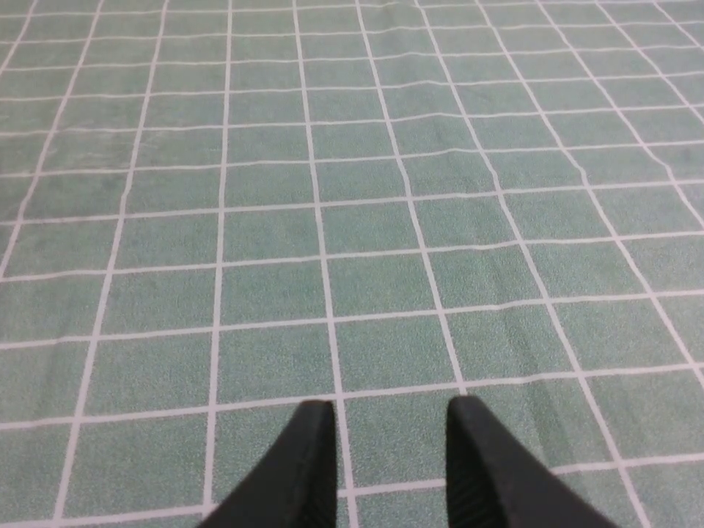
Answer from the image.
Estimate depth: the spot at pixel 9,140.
38.1 centimetres
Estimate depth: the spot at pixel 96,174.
35.9 centimetres
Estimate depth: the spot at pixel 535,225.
32.9 centimetres
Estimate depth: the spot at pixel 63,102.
41.2 centimetres
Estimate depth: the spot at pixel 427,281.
30.1 centimetres
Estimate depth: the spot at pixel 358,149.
37.7 centimetres
